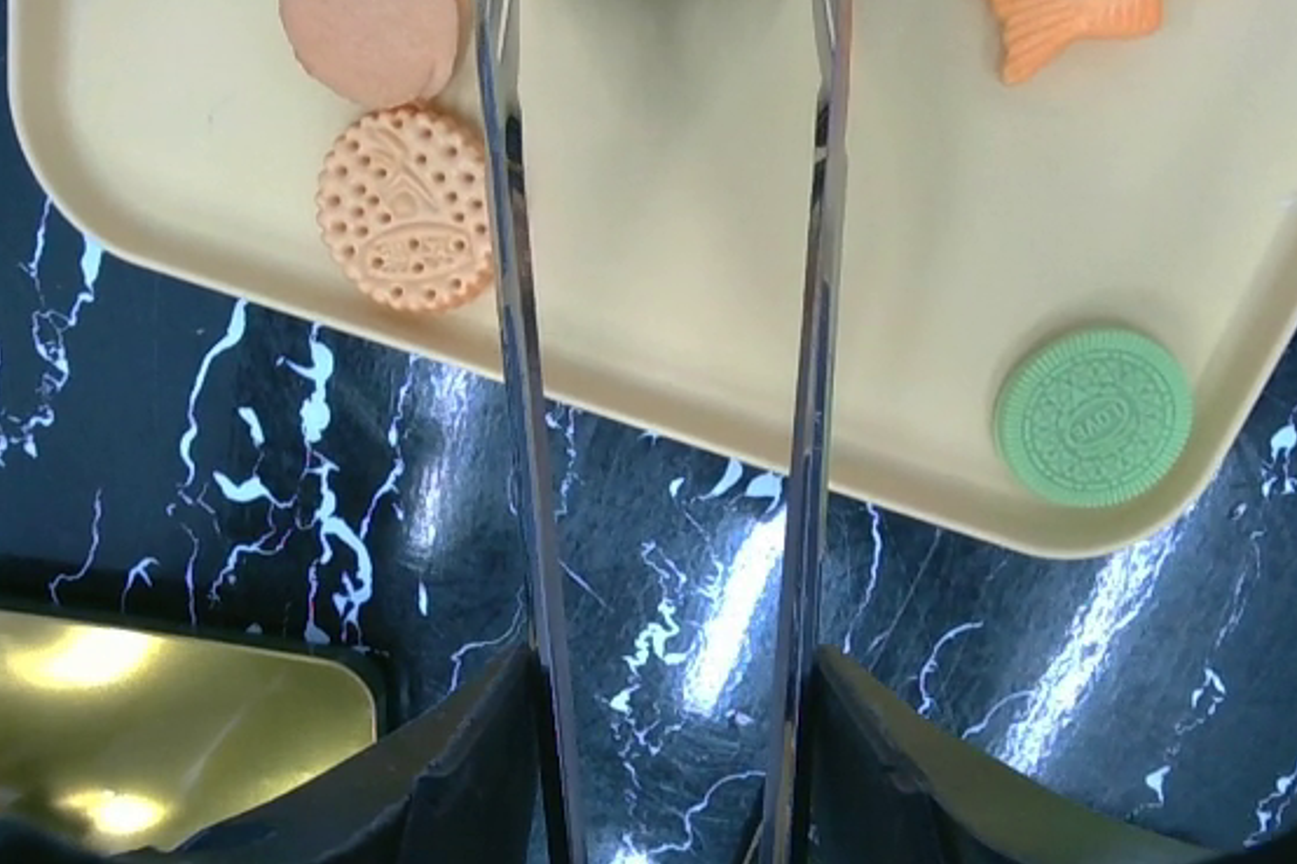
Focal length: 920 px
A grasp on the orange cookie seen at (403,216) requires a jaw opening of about 4 cm.
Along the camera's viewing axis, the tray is 21 cm out.
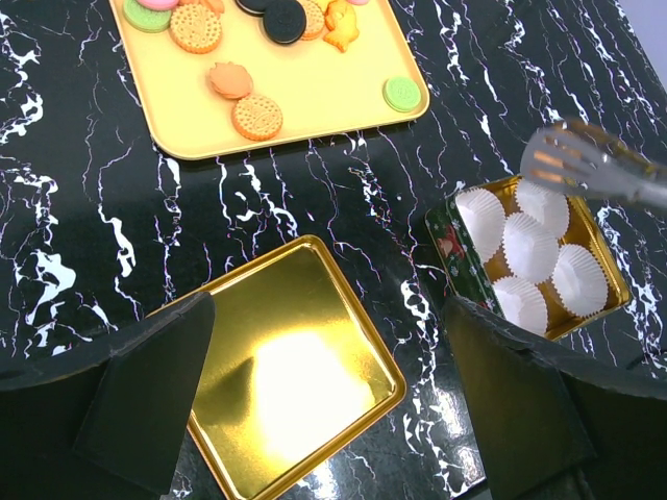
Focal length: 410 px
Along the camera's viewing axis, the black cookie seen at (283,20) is 43 cm out.
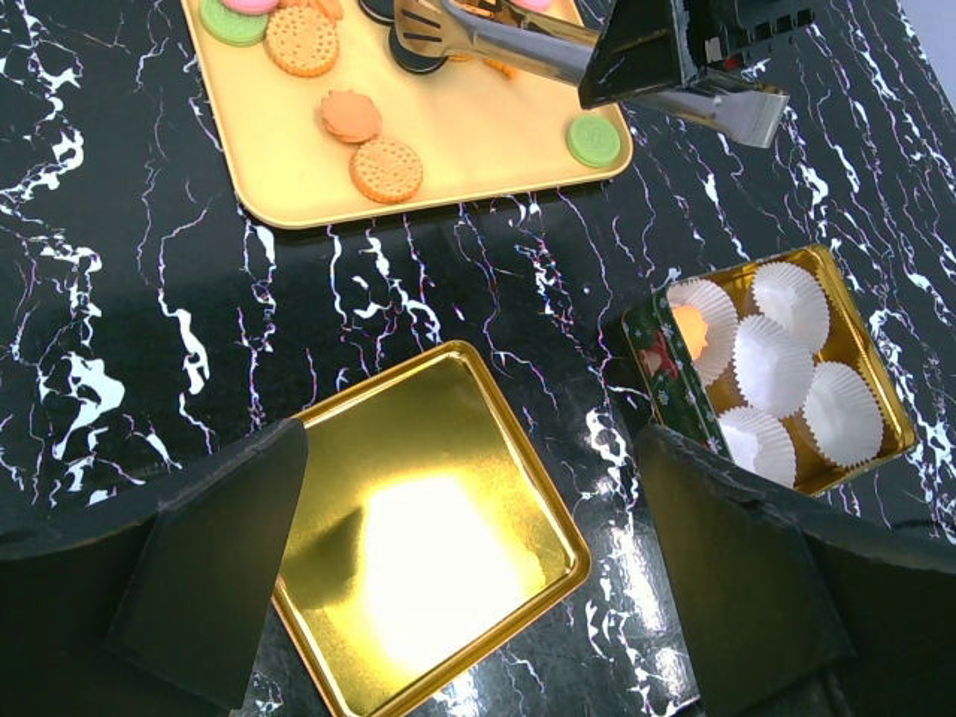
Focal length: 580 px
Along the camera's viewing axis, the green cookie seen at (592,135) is 46 cm out.
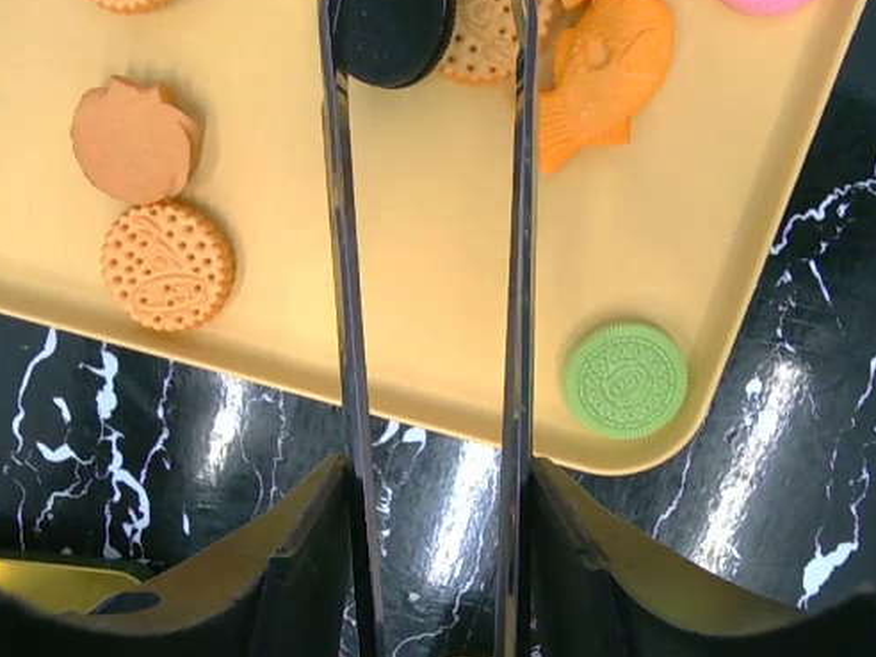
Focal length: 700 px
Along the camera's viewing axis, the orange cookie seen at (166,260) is 25 cm out.
